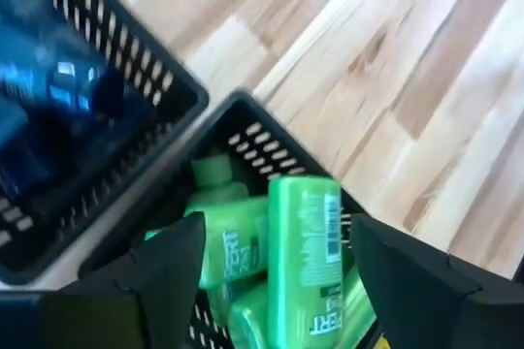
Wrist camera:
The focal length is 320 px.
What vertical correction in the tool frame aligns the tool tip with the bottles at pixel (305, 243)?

Down: 22 millimetres

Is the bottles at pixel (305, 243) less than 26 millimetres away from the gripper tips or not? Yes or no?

No

